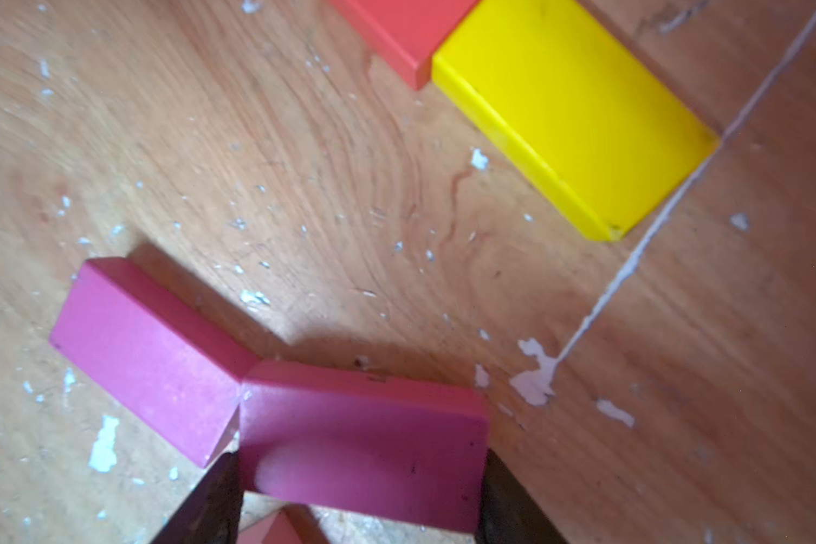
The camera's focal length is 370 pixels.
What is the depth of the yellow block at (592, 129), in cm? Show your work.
Real span ~ 5.9 cm
Edge pixels: (470, 12), (663, 198)
Span in pixels = sqrt((663 - 470)**2 + (198 - 12)**2) = 268 px
Distance from the camera = focal length * real span / span in pixels = 370 * 5.9 / 268 = 8.1 cm
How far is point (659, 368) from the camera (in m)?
0.094
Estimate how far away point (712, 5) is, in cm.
8.9
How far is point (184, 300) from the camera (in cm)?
12.1
